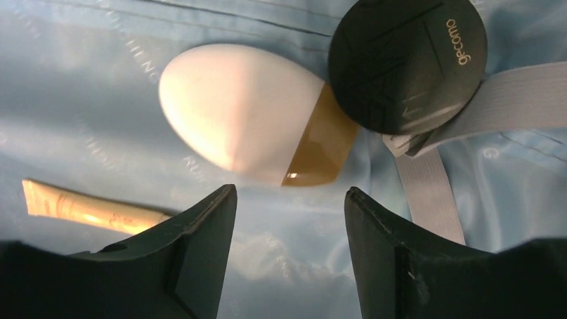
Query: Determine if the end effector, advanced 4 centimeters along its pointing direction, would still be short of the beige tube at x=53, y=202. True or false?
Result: False
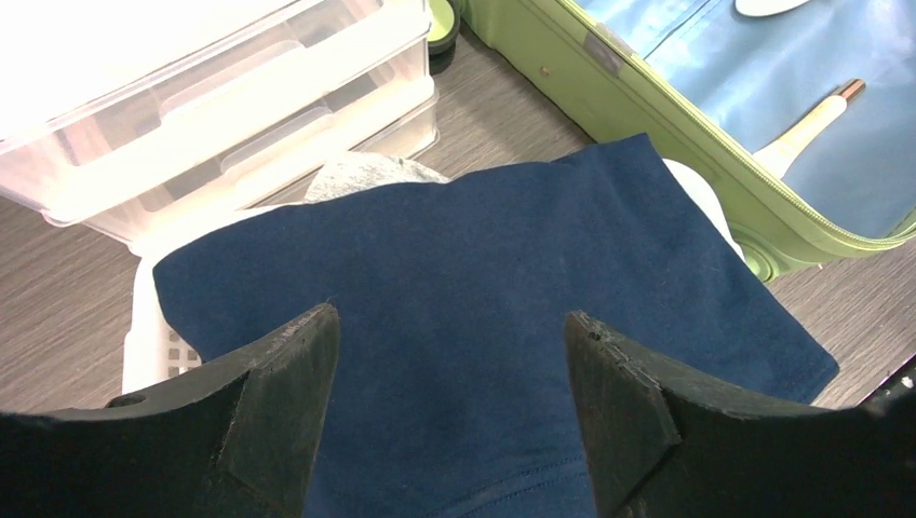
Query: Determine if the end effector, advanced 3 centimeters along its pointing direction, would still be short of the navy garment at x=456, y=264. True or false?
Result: True
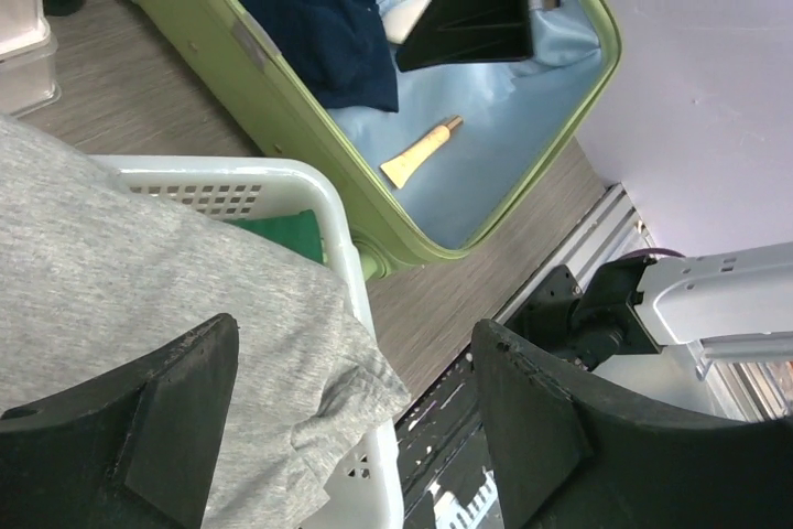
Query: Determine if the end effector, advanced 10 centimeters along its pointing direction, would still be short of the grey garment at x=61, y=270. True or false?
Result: False
